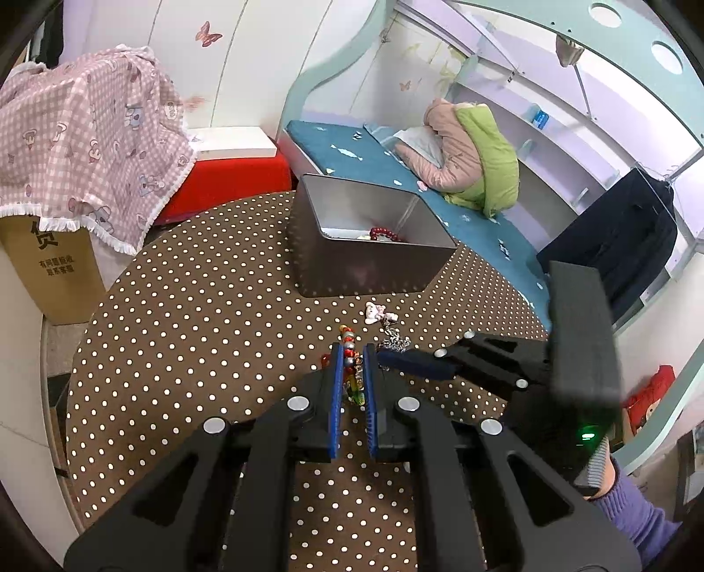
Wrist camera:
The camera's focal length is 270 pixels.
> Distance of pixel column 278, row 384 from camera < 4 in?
No
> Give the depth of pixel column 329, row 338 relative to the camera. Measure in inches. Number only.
8.4
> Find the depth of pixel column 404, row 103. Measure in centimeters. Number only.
149.3
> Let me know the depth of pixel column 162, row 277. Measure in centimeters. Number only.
18.7
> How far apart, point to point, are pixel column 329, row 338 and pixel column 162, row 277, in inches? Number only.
6.0
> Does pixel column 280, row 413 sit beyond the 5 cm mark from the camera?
Yes
